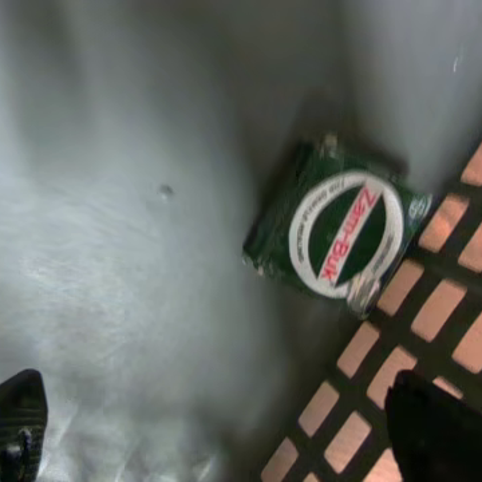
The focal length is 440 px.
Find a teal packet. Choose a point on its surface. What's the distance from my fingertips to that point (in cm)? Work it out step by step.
Where the fingertips would meet: at (208, 395), depth ≈ 9.5 cm
Teal packet: at (339, 222), depth ≈ 18.8 cm
Forward = object depth − fingertip depth = 18.8 − 9.5 = 9.3 cm
Right of the fingertips ≈ 5.6 cm
Down from the fingertips ≈ -4.2 cm
Distance = √(forward² + right² + down²) = √(9.3² + 5.6² + (-4.2)²) = 11.6 cm
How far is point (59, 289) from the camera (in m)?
0.187
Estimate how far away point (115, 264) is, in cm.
19.0
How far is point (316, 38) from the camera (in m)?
0.185
